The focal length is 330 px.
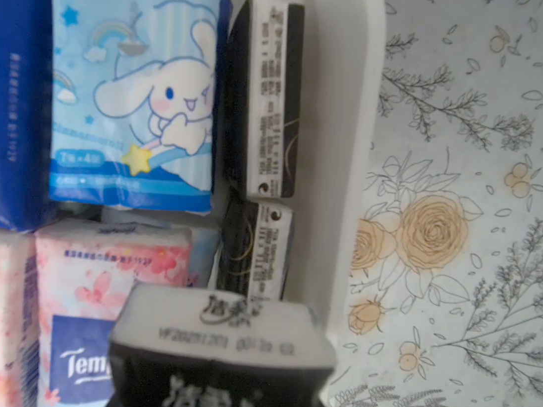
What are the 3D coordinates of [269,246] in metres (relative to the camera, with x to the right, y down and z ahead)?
(-0.002, 0.015, 0.125)

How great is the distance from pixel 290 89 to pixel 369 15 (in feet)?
0.098

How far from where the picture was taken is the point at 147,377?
0.059m

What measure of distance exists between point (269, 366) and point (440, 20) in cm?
17.9

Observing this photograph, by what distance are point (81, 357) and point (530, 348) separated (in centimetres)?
24.4

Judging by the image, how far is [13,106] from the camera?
0.087m

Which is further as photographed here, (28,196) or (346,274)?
(346,274)

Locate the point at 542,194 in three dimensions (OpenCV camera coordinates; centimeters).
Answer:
(14.1, -0.5, 20.7)

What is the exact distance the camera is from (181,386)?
0.060 meters

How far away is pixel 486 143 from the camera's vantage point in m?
0.195

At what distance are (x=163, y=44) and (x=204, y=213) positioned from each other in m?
0.050

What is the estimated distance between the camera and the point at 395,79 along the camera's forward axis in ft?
0.583

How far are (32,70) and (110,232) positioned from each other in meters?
0.053

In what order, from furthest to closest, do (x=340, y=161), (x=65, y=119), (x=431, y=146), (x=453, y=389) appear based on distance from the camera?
(x=453, y=389) > (x=431, y=146) > (x=340, y=161) > (x=65, y=119)

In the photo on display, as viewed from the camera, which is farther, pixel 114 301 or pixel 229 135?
pixel 229 135

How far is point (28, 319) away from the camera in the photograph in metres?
0.100

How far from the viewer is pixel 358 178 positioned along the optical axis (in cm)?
11.2

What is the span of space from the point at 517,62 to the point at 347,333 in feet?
0.510

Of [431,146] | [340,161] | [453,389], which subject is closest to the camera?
[340,161]

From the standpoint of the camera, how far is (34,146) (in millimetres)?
93

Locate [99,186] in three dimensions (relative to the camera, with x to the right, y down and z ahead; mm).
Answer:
(-54, -5, 97)

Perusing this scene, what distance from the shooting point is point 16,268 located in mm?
95

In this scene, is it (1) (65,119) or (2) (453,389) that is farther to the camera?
(2) (453,389)
